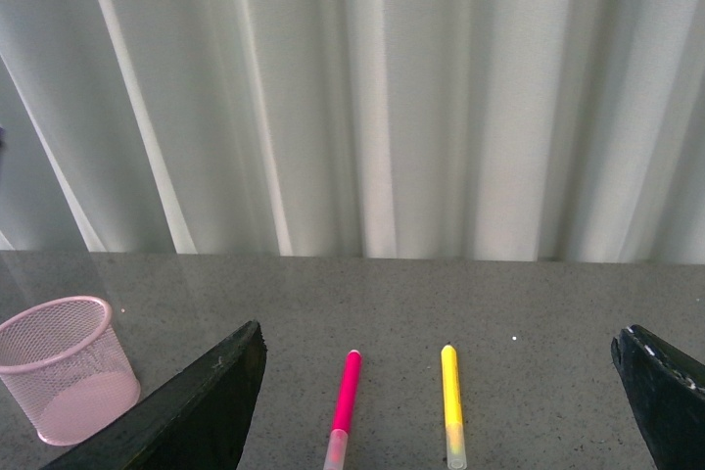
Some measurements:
[request] Describe the move, relative to the hand, that would put the fingertips at the yellow marker. Give it in millimeters. Return JSON. Positive means right and up and forward.
[reply] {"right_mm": 42, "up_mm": -260, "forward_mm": 165}
[request] Please report the distance between the fingertips and the pink pen. Give it in millimeters. Return JSON.
[reply] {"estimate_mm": 305}
